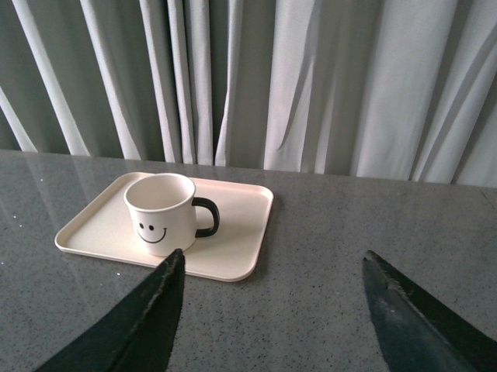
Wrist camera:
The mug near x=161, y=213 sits 11.9 inches from the gripper's fingertips.
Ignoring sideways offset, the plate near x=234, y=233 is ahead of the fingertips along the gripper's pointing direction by 11.9 inches.
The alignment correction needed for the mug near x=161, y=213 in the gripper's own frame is 4.5 inches left and 5.7 inches down.
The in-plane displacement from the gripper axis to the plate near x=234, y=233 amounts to 1.2 inches left and 8.9 inches down.
